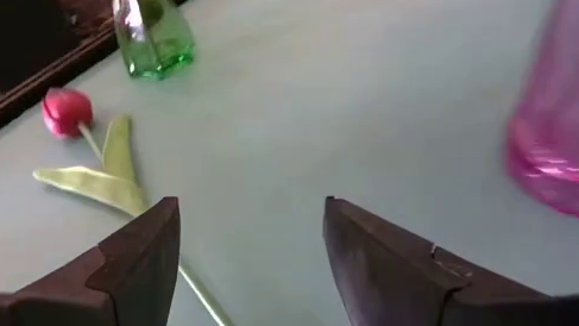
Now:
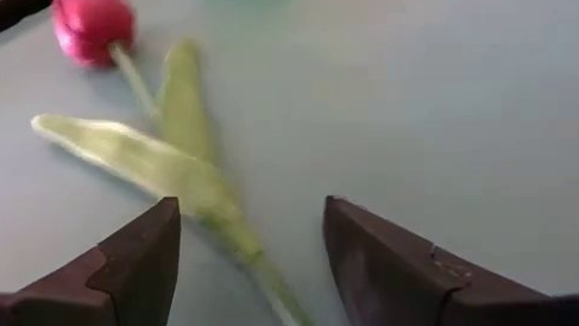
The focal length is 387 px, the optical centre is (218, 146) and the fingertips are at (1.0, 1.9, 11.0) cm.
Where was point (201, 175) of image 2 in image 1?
[127, 188]
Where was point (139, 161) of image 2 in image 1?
[92, 186]
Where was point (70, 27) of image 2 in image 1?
[52, 116]
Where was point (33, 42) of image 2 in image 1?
[29, 128]
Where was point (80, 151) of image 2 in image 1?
[60, 187]
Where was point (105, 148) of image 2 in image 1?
[75, 181]
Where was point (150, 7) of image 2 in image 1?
[102, 97]
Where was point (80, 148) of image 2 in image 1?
[61, 185]
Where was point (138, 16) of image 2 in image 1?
[96, 102]
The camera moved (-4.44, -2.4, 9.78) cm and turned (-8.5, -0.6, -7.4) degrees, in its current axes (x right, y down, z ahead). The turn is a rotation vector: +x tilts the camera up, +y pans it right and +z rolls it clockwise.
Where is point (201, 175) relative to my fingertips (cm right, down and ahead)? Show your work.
Same point in image 1: (127, 188)
Lens distortion: small
With the camera's turn undone = (127, 188) rotated by (8.5, 0.6, 7.4) degrees = (131, 119)
Disparity in x = 131 - 201 = -70 px
Pixels from centre = 131 - 218 = -87 px
Depth = (focal length × move right - pixels from centre × move ahead) / disparity = (387 × (-4.44) - (-87) × 9.78) / (-70) = (-1718.28 - (-850.86)) / (-70) = -867.42 / (-70) = 12.4 cm
Right of the camera = (x - centre x) × depth / focal length = (201 - 218) × 12.4 / 387 = -0.5 cm
Down from the camera = (y - centre y) × depth / focal length = (175 - 146) × 12.4 / 387 = 0.9 cm
Offset = (right, down, depth) - fingertips = (-0.5, 0.9, 12.4) - (1.0, 1.9, 11.0) = (-1.5, -1.0, 1.4) cm
Would the fingertips close on that exact spot? no
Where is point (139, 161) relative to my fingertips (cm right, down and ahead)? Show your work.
Same point in image 1: (92, 186)
Lens distortion: small
With the camera's turn undone = (92, 186) rotated by (8.5, 0.6, 7.4) degrees = (96, 112)
Disparity in y = 112 - 161 = -49 px
Pixels from centre = 112 - 146 = -34 px
Depth = (focal length × move down - pixels from centre × move ahead) / disparity = (387 × (-2.4) - (-34) × 9.78) / (-49) = (-928.8 - (-332.52)) / (-49) = -596.28 / (-49) = 12.2 cm
Right of the camera = (x - centre x) × depth / focal length = (139 - 218) × 12.2 / 387 = -2.5 cm
Down from the camera = (y - centre y) × depth / focal length = (161 - 146) × 12.2 / 387 = 0.5 cm
Offset = (right, down, depth) - fingertips = (-2.5, 0.5, 12.2) - (1.0, 1.9, 11.0) = (-3.5, -1.4, 1.2) cm
Would the fingertips close on that exact spot? no
